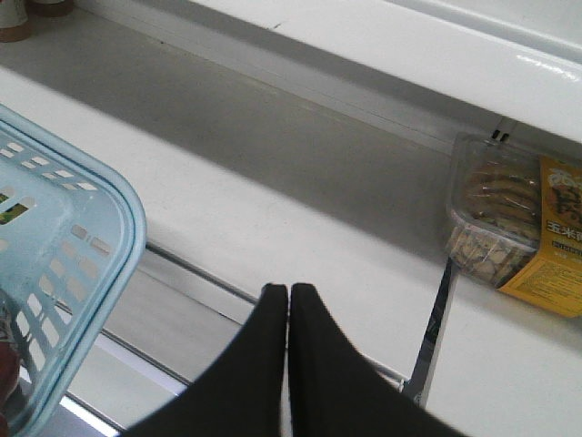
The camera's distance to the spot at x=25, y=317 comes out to three hundred seventeen millimetres.
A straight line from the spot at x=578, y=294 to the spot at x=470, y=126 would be two hundred fifty-five millimetres long.
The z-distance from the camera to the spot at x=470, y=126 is five hundred eighty-seven millimetres.
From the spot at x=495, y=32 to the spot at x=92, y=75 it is six hundred ten millimetres.
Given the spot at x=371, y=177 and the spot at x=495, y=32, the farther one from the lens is the spot at x=371, y=177.
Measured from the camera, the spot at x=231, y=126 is six hundred twelve millimetres away.
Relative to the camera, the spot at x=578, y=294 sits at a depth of four hundred twelve millimetres.
